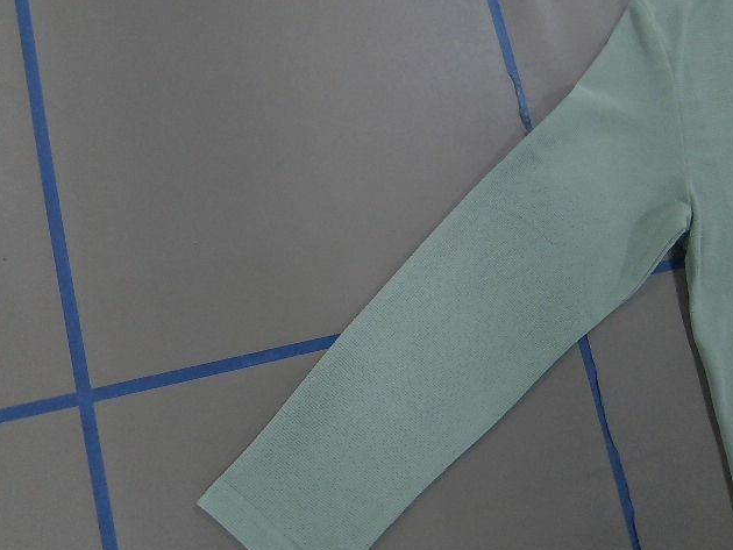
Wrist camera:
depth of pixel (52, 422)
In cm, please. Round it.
About 40 cm from the camera.
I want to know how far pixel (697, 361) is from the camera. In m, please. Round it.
It's roughly 0.48 m from the lens.
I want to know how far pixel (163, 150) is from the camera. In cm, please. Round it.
That's 44 cm.
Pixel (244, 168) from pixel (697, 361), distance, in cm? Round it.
I'd say 43 cm.
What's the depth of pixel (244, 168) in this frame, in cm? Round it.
Looks like 44 cm.
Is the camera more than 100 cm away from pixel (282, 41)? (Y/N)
N
